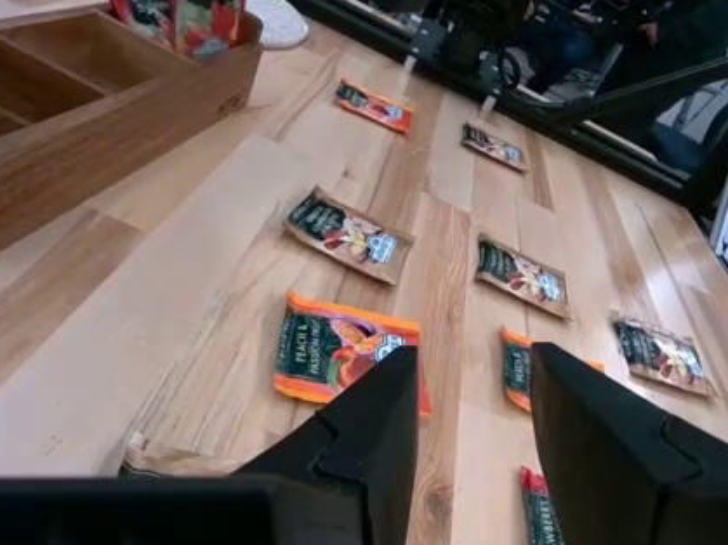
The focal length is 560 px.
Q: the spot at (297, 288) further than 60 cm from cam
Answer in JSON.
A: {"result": false}
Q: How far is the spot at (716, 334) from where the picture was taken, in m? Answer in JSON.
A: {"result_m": 0.46}
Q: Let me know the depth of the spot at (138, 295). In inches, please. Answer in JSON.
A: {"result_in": 10}
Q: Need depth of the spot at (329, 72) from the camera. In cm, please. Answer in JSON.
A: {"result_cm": 57}
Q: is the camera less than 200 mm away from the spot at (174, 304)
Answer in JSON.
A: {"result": false}
